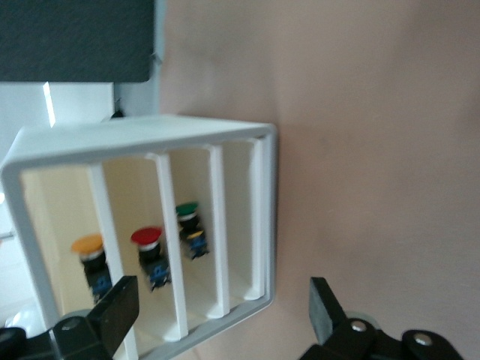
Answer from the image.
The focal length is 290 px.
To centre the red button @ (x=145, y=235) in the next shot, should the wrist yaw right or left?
left
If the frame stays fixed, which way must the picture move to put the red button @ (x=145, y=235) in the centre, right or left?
right
